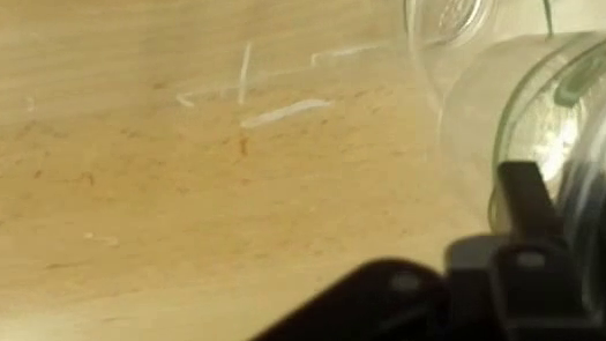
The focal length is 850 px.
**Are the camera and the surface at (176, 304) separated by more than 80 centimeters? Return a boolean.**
false

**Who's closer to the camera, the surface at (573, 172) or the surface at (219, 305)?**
surface at (573, 172)

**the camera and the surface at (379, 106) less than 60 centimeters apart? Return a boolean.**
true

